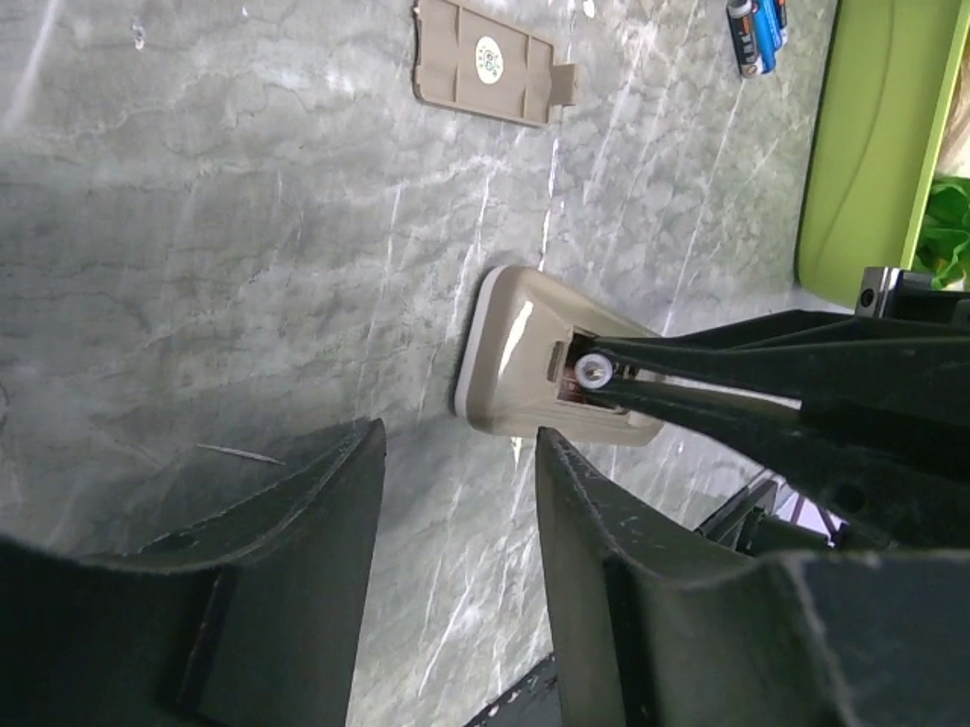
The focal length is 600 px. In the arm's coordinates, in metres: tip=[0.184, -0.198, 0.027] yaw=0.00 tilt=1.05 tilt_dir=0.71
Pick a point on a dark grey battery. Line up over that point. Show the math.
Dark grey battery: at (749, 67)
Spot straight below the gripper: (403, 419)
Offset right in the picture ≈ 0.231 m
Offset up in the picture ≈ 0.123 m
Picture right, in the arm's axes = (cos(yaw), sin(yaw)) = (cos(0.00), sin(0.00)) = (1.000, 0.000)
Picture up, in the arm's axes = (-sin(yaw), cos(yaw)) = (0.000, 1.000)
Move = offset right × picture right + offset up × picture up = 0.231 × (1.000, 0.000) + 0.123 × (0.000, 1.000) = (0.231, 0.123) m
Target = tip + move = (0.184, -0.198) + (0.231, 0.123) = (0.415, -0.075) m
Distance to move = √(0.231² + 0.123²) = 0.262 m
Lined up before moving (within 0.02 m)? 0.262 ≥ 0.02, so no
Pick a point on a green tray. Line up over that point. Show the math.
Green tray: at (898, 49)
Spot straight below the gripper: (403, 419)
Offset right in the picture ≈ 0.408 m
Offset up in the picture ≈ 0.157 m
Picture right, in the arm's axes = (cos(yaw), sin(yaw)) = (cos(0.00), sin(0.00)) = (1.000, 0.000)
Picture up, in the arm's axes = (-sin(yaw), cos(yaw)) = (0.000, 1.000)
Move = offset right × picture right + offset up × picture up = 0.408 × (1.000, 0.000) + 0.157 × (0.000, 1.000) = (0.408, 0.157) m
Target = tip + move = (0.184, -0.198) + (0.408, 0.157) = (0.592, -0.041) m
Distance to move = √(0.408² + 0.157²) = 0.437 m
Lined up before moving (within 0.02 m)? 0.437 ≥ 0.02, so no
